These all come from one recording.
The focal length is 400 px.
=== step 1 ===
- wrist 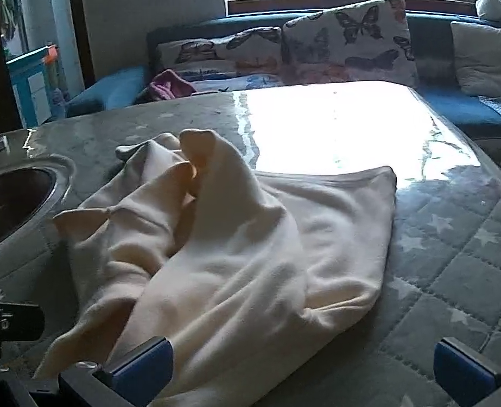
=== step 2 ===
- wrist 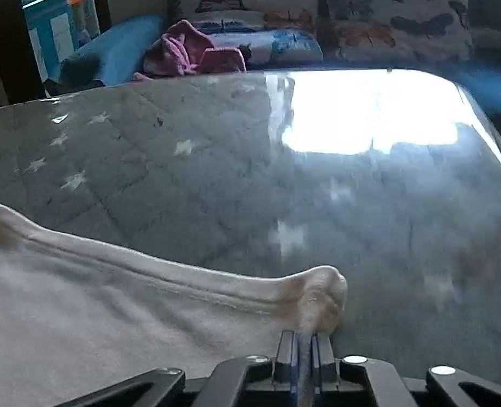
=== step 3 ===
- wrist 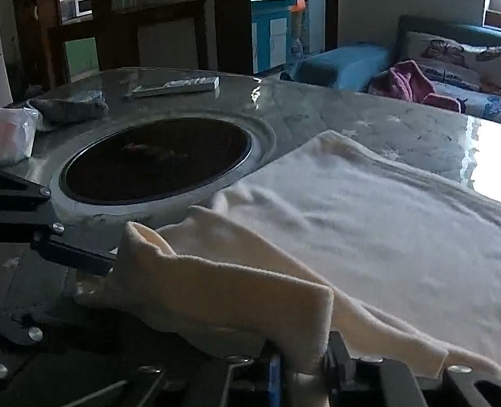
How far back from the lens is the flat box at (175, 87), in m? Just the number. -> 0.675
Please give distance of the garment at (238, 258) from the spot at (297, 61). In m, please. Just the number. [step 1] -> 1.655
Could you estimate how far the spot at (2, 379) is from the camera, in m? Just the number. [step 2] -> 0.147
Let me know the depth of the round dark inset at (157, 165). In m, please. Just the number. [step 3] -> 0.436
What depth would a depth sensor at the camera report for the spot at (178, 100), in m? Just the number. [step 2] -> 0.402
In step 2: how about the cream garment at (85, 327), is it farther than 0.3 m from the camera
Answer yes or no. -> No.
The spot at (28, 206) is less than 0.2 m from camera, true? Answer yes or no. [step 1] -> No.
